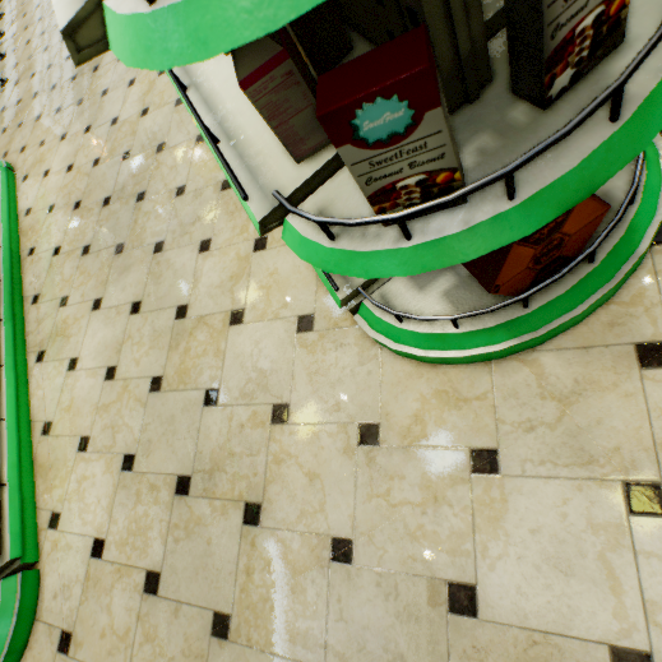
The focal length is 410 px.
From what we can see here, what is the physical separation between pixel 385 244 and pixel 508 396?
0.80 metres

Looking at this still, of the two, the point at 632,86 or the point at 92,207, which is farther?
the point at 92,207

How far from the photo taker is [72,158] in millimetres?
3923

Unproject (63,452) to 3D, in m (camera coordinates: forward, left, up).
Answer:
(2.46, 1.65, -0.75)

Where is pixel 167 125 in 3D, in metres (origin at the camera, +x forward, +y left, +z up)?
(3.27, 1.30, 1.62)

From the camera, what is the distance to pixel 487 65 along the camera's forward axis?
3.27 ft

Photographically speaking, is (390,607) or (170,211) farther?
(170,211)

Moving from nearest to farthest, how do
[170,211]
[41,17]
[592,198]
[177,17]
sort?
[177,17]
[592,198]
[170,211]
[41,17]

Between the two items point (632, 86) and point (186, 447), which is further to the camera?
point (186, 447)

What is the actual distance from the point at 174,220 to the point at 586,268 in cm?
243

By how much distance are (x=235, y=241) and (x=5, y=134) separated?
4.85m

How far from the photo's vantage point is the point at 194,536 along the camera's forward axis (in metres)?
1.82

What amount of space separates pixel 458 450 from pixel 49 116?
18.3 ft

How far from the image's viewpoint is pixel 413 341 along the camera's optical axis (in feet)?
5.09

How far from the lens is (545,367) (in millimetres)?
1428

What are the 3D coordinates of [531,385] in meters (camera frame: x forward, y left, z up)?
(1.43, -0.70, -0.19)

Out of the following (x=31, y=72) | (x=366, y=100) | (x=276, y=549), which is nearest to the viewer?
(x=366, y=100)

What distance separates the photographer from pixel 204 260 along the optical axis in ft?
8.13

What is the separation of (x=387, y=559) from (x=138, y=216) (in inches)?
110

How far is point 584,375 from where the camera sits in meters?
1.37

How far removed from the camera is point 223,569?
5.57ft

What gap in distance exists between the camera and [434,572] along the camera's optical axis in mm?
1352

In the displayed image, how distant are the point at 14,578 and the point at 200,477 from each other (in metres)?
1.25
